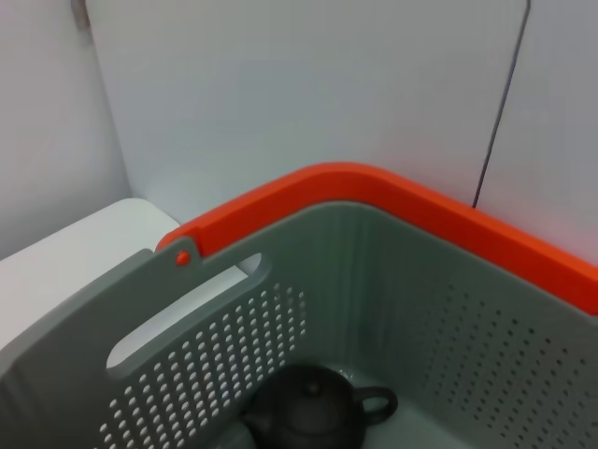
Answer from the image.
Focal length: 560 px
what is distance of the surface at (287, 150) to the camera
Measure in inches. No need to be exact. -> That's 17 inches.
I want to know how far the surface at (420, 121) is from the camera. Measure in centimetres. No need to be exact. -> 33 centimetres from the camera.
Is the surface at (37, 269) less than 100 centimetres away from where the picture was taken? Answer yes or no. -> yes
